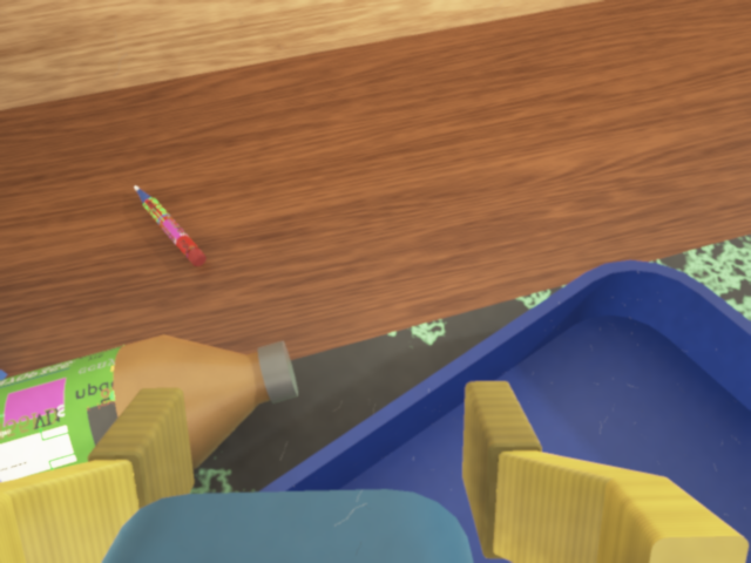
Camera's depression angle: 56 degrees
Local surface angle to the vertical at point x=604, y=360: 90 degrees
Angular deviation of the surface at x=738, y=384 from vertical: 0 degrees
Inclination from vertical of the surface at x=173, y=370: 60 degrees
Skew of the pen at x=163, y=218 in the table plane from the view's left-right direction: 49 degrees
